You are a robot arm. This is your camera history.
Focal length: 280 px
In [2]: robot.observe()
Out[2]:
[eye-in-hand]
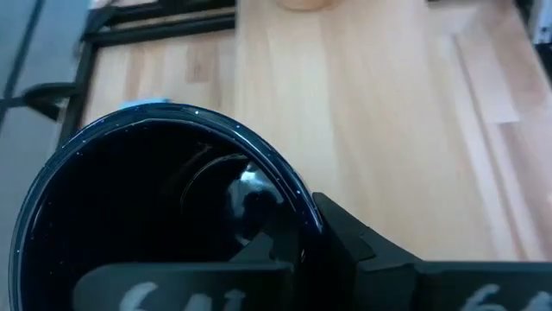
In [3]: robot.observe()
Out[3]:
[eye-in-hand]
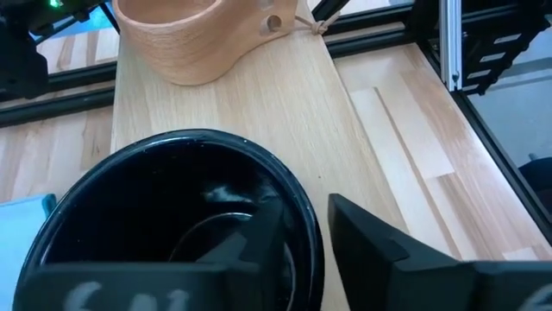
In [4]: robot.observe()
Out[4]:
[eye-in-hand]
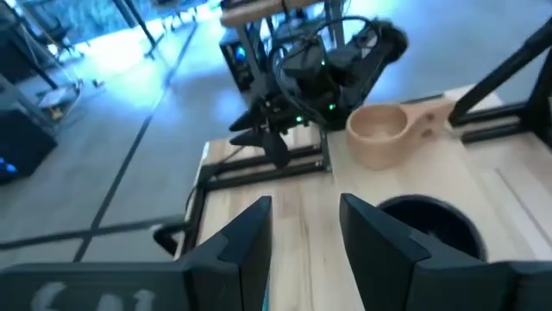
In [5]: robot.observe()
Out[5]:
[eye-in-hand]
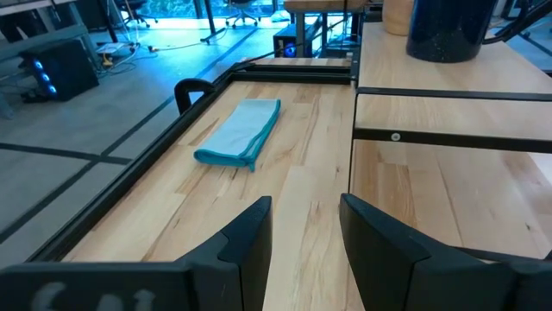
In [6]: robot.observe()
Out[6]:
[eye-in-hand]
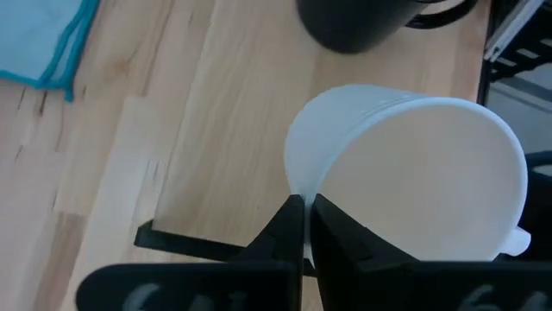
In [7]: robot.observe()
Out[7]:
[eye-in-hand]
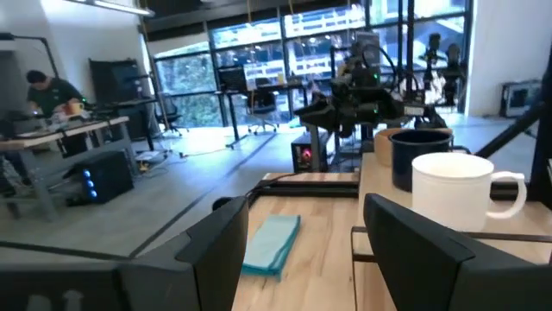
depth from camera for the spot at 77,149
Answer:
The camera is 322.2 cm from the spot at 77,149.
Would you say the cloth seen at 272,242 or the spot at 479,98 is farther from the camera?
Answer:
The spot at 479,98 lies farther out.
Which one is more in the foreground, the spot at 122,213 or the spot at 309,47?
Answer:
Looks like the spot at 122,213.
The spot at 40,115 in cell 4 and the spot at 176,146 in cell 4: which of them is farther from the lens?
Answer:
The spot at 40,115 in cell 4 is the farther one.
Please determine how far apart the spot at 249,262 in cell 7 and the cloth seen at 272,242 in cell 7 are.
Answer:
Roughly 7.7 cm.
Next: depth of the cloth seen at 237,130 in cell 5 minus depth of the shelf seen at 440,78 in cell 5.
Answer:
The gap is 19.7 cm.
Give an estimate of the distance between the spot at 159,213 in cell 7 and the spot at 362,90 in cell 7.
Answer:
That's roughly 250.4 cm.
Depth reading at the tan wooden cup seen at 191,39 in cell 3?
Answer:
Somewhere near 19.6 cm.
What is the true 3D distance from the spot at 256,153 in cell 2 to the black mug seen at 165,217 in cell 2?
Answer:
8.3 cm
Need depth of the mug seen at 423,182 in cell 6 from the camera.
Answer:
About 14.6 cm.
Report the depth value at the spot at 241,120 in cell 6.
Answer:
20.8 cm from the camera.
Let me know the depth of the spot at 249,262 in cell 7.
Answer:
I'd say 55.5 cm.
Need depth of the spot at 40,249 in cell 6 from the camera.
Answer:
Around 29.9 cm.
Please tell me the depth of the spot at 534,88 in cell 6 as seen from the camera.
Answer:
Around 113.2 cm.
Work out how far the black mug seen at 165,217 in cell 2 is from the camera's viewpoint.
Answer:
Estimated at 14.1 cm.
